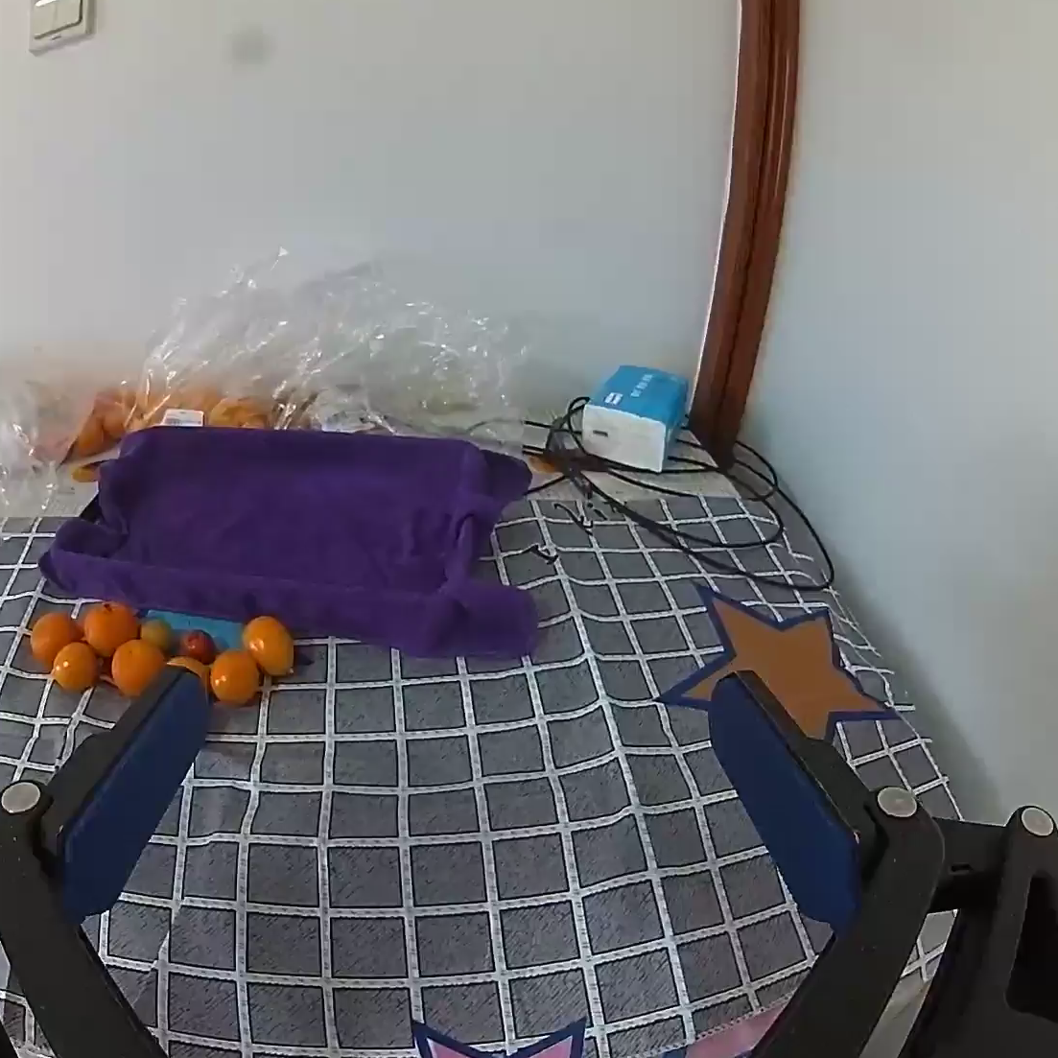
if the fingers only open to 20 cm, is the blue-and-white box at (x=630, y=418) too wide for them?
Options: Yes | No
No

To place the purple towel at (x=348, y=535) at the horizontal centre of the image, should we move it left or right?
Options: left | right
right

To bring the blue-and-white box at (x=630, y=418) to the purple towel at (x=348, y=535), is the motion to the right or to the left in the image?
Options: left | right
left

